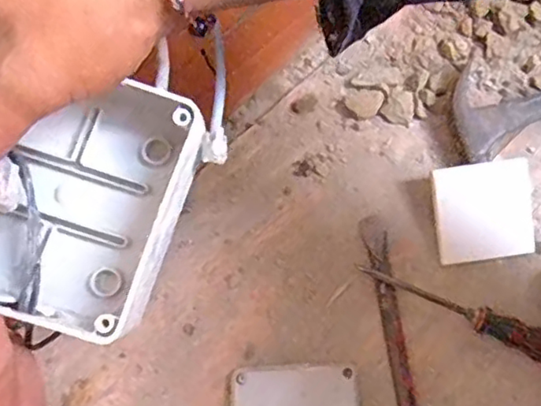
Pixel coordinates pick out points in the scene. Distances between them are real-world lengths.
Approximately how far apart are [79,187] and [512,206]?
38.2 centimetres

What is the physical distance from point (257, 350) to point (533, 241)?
0.870ft

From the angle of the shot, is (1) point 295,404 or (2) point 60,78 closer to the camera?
(2) point 60,78

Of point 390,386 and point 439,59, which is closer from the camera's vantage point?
point 390,386

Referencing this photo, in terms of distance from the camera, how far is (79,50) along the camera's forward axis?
21.2 cm

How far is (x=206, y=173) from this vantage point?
568mm

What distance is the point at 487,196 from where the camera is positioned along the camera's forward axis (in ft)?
1.706

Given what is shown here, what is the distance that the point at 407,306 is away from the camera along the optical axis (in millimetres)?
520

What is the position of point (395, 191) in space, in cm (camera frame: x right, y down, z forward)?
(11.7, -1.0, 55.1)

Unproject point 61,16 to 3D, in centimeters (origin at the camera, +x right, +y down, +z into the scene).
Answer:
(-6.7, -6.1, 20.7)

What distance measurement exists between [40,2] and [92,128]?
0.316 ft

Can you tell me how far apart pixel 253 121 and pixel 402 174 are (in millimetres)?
151

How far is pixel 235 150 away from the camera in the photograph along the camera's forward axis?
0.579 metres

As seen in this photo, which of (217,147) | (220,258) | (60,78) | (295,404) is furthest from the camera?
(220,258)

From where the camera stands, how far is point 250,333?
53.5cm

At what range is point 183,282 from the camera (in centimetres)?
55.0

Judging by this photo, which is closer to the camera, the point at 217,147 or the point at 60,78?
the point at 60,78

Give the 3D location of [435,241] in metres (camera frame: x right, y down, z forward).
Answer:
(0.151, 0.035, 0.537)

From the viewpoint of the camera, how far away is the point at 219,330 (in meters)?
0.540

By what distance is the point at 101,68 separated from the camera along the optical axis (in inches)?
8.59

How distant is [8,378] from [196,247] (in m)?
0.323

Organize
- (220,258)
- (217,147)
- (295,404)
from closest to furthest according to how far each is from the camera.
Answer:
(217,147)
(295,404)
(220,258)

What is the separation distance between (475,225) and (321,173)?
14.8 centimetres
